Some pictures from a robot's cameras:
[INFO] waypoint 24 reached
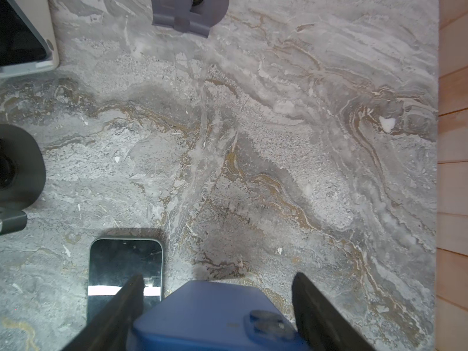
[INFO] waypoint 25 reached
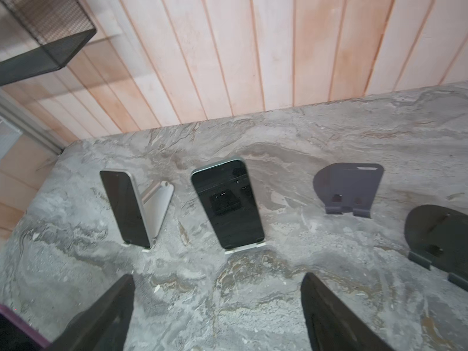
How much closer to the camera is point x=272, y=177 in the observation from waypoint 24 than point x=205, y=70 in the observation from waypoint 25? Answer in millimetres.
183 mm
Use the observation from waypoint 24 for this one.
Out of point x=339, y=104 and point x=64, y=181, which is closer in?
Point x=64, y=181
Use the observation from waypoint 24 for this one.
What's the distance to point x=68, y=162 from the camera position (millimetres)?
Approximately 186 mm
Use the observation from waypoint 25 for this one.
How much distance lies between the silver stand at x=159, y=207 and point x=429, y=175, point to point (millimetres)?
Approximately 462 mm
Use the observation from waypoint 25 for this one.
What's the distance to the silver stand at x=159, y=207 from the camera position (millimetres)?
Approximately 399 mm
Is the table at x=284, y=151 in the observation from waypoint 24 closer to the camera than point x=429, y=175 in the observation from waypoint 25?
Yes
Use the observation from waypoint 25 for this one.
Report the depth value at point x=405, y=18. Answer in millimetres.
Approximately 329 mm
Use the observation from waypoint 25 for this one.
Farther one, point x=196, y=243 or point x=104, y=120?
Point x=104, y=120
